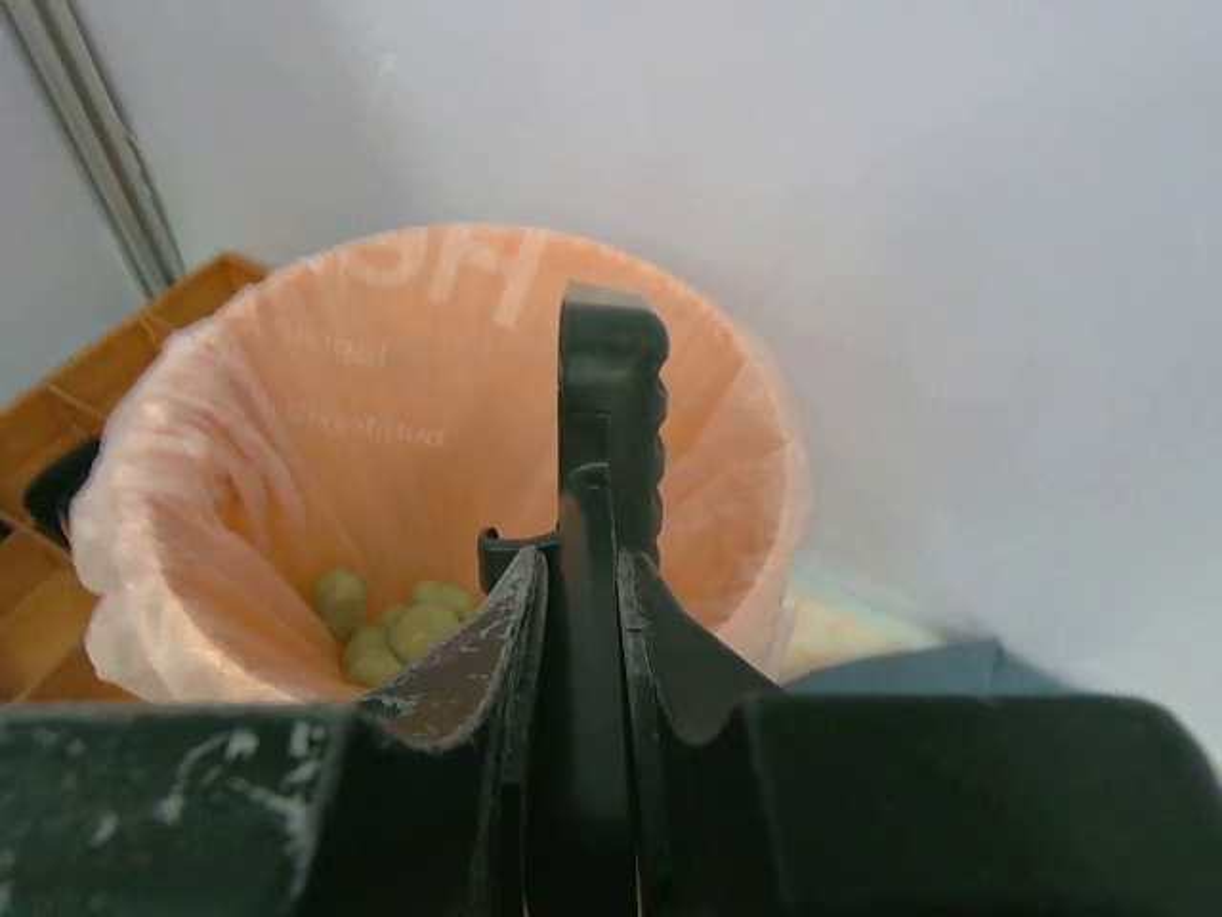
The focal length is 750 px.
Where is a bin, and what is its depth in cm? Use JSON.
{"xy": [289, 442], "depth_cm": 32.6}
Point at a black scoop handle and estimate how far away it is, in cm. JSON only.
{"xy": [611, 381], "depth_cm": 17.9}
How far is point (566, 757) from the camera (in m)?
0.091
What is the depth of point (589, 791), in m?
0.087
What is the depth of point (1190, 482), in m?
0.367
